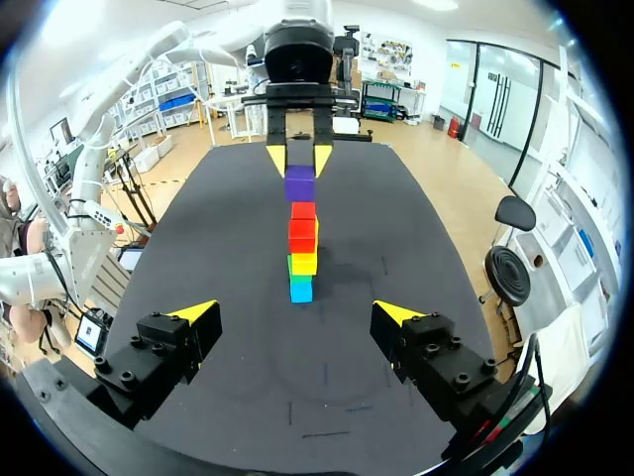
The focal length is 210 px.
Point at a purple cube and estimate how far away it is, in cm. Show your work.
Pixel: (300, 176)
Opposite edges: (284, 183), (313, 183)
Size in the image = 313 − 284 = 29 px
Real size ≈ 3.0 cm
Distance = focal length × real size ÷ size in the image = 210 × 3.0 ÷ 29 = 21.7 cm
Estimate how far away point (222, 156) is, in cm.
64.4
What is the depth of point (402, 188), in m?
0.50
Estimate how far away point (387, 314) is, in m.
0.08
